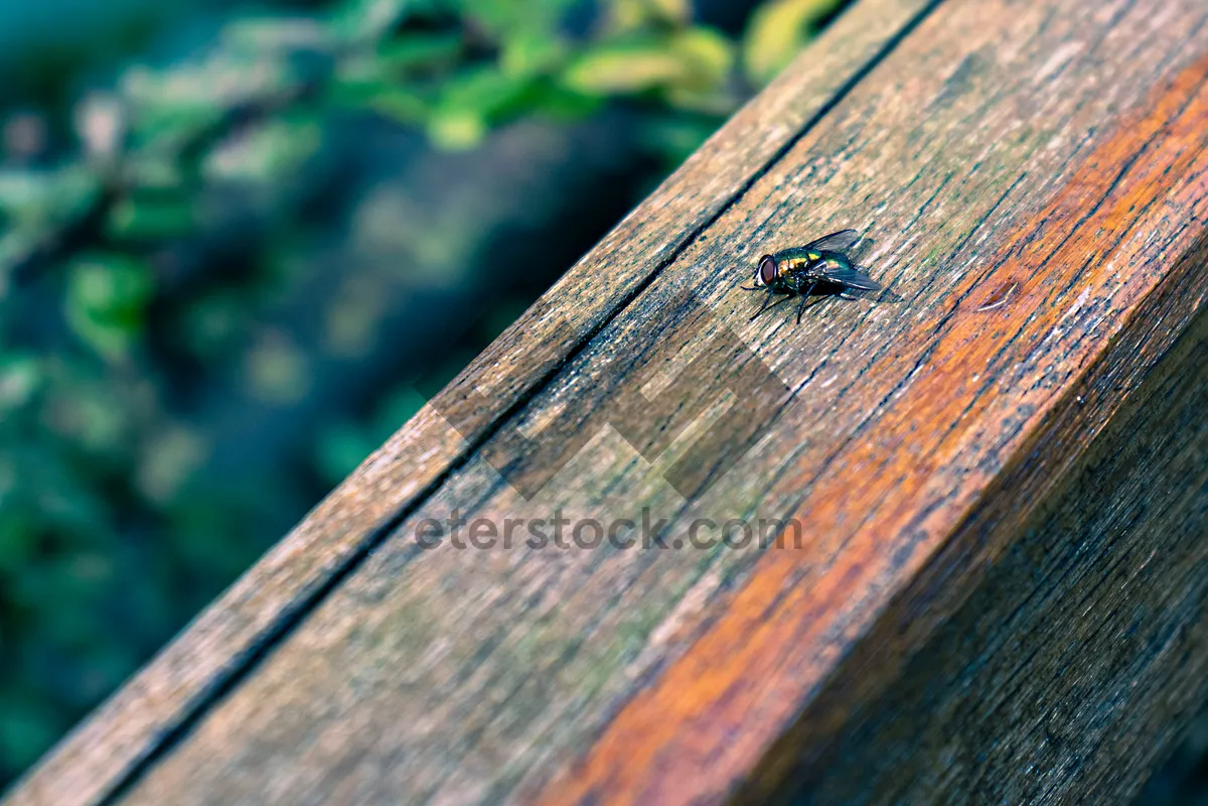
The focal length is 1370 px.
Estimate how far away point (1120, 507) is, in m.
0.099
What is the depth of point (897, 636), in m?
0.088
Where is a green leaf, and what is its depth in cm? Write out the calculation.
Position in the image: (654, 64)
Opposite edges: (563, 75), (733, 55)
Size in pixels = √((733 - 563)² + (75 - 55)²) = 171 px
Actual size ≈ 2.1 cm
Distance = focal length × actual size / size in pixels = 1370 × 2.1 / 171 = 16.8 cm
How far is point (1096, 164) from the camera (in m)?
0.108
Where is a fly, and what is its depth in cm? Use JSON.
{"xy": [810, 271], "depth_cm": 10.6}
